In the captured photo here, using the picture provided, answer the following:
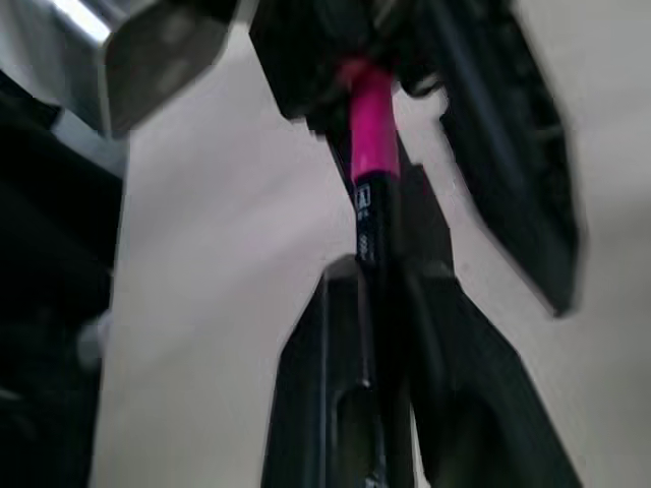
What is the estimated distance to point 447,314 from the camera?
0.217 ft

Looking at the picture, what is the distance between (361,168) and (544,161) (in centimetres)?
4.2

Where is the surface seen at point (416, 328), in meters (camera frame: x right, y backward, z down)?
(0.017, -0.069, 0.015)

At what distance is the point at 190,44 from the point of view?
0.092 metres

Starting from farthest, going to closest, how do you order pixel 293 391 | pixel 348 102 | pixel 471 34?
pixel 348 102 → pixel 471 34 → pixel 293 391

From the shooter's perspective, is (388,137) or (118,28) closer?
(118,28)

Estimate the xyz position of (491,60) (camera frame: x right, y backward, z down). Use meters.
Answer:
(0.035, -0.081, -0.037)

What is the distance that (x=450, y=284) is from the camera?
0.071m

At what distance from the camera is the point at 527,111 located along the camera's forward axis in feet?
0.264

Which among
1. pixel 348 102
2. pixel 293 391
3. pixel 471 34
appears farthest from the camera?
pixel 348 102

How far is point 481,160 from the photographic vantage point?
0.271ft

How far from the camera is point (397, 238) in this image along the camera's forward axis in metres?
0.098

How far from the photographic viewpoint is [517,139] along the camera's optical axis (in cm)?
7.9

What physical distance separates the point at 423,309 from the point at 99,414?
251mm

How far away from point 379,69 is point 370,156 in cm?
2.6

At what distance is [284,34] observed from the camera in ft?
0.337

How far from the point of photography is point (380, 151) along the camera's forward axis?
0.104m

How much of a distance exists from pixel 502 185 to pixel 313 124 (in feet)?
0.204

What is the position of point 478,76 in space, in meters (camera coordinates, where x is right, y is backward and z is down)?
(0.032, -0.081, -0.034)

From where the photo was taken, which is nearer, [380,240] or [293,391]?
[293,391]

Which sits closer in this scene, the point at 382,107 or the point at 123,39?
the point at 123,39

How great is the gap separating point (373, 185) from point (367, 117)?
1.9 centimetres
